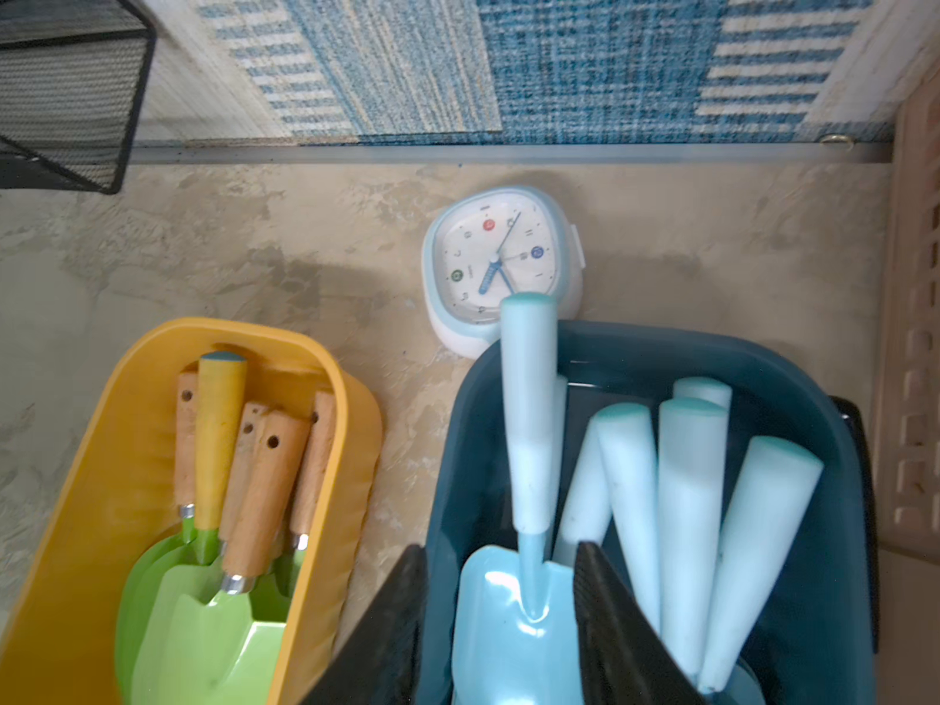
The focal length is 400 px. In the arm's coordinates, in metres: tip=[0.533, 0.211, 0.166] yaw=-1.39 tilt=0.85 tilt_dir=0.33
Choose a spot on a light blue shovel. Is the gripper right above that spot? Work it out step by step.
Light blue shovel: pixel (514, 659)
Going straight down, the gripper lands at: (533, 547)
Offset right in the picture ≈ -0.010 m
Offset up in the picture ≈ -0.046 m
Picture right, in the arm's axes = (cos(yaw), sin(yaw)) = (cos(-1.39), sin(-1.39)) = (0.180, -0.984)
Picture up, in the arm's axes = (-sin(yaw), cos(yaw)) = (0.984, 0.180)
Move = offset right * picture right + offset up * picture up = -0.010 * (0.180, -0.984) + (-0.046) * (0.984, 0.180) = (-0.047, 0.002) m
Target = tip + move = (0.533, 0.211) + (-0.047, 0.002) = (0.486, 0.213) m
Length of the move = sqrt((-0.047)^2 + 0.002^2) = 0.047 m
Lined up (within 0.02 m)? 0.047 >= 0.02, so no
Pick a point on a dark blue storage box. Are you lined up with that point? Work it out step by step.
Dark blue storage box: pixel (808, 650)
Going straight down, the gripper lands at: (533, 547)
Offset right in the picture ≈ 0.109 m
Offset up in the picture ≈ -0.033 m
Picture right, in the arm's axes = (cos(yaw), sin(yaw)) = (cos(-1.39), sin(-1.39)) = (0.180, -0.984)
Picture up, in the arm's axes = (-sin(yaw), cos(yaw)) = (0.984, 0.180)
Move = offset right * picture right + offset up * picture up = 0.109 * (0.180, -0.984) + (-0.033) * (0.984, 0.180) = (-0.013, -0.113) m
Target = tip + move = (0.533, 0.211) + (-0.013, -0.113) = (0.520, 0.098) m
Length of the move = sqrt((-0.013)^2 + (-0.113)^2) = 0.114 m
Lined up (within 0.02 m)? 0.114 >= 0.02, so no
